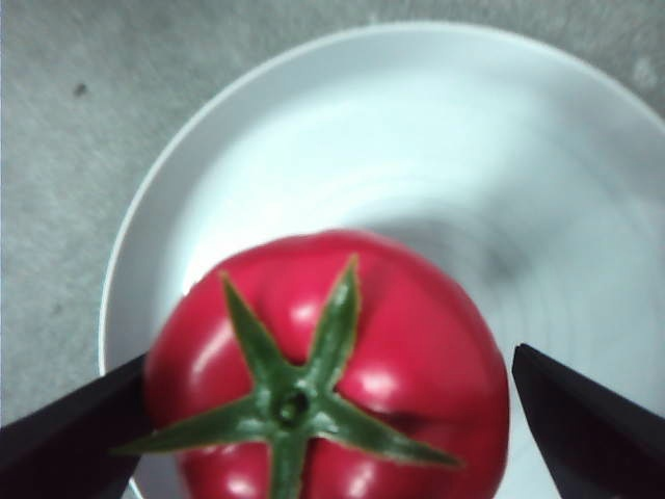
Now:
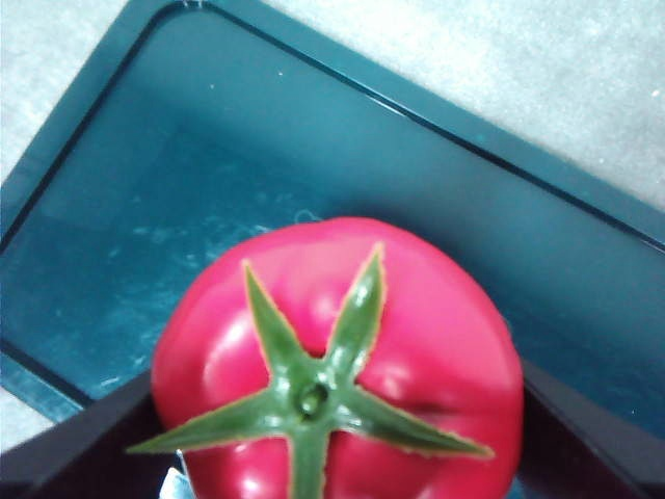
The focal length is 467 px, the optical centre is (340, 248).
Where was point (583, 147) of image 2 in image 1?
out of view
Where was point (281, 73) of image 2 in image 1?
out of view
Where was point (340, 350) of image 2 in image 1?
moved
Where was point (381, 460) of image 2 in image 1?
moved
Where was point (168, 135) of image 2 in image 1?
out of view
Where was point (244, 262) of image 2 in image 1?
moved
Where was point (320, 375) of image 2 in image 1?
moved
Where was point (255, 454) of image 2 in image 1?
moved
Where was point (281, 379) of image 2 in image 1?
moved
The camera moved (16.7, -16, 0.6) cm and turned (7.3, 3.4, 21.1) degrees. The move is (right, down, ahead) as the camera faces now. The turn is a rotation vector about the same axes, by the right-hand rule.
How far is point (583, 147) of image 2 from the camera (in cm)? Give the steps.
In image 1: out of view, so can't triangulate
Depth ≈ 16.3 cm
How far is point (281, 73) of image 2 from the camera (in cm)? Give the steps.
In image 1: out of view, so can't triangulate
Depth ≈ 17.0 cm
